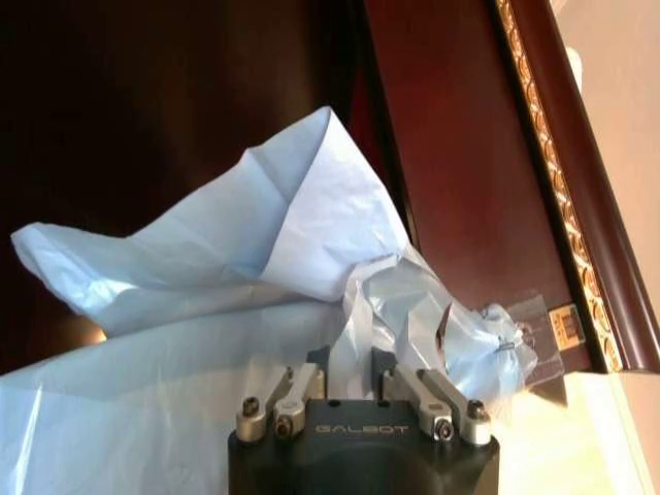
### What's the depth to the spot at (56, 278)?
0.268 m

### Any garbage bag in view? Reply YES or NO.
YES

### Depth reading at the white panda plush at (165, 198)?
white panda plush not visible

